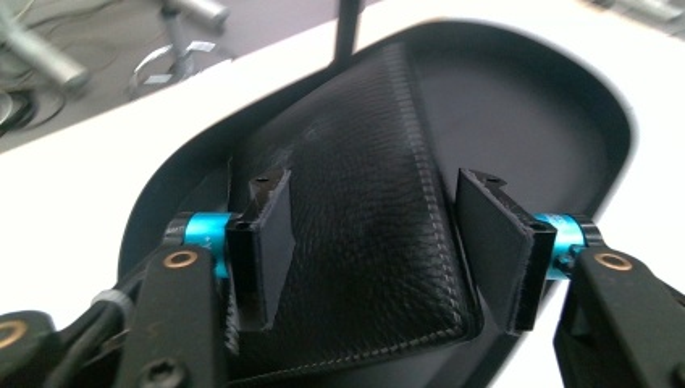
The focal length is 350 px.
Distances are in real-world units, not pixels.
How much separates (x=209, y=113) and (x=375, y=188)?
0.148 metres

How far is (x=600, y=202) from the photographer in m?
0.183

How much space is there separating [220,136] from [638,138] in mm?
278

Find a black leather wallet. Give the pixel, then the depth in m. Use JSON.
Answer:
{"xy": [364, 186], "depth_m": 0.119}

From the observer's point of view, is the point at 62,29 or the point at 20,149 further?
the point at 62,29

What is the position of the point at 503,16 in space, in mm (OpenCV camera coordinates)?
(164, -178, 352)

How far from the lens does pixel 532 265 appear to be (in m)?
0.072

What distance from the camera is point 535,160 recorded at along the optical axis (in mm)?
214

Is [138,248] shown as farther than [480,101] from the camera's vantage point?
No

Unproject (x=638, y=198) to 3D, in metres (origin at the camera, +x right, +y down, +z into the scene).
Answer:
(0.178, 0.003, 0.207)

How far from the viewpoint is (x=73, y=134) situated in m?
0.197

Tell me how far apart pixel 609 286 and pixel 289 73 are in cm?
23.4

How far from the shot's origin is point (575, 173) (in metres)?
0.205

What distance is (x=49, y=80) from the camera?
1.127 metres

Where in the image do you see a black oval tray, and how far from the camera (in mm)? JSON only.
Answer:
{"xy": [558, 122], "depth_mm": 232}

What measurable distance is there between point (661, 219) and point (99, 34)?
1668 mm

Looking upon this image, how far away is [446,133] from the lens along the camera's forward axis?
0.223 metres

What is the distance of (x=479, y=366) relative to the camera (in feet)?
0.451

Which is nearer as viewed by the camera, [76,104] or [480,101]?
[480,101]
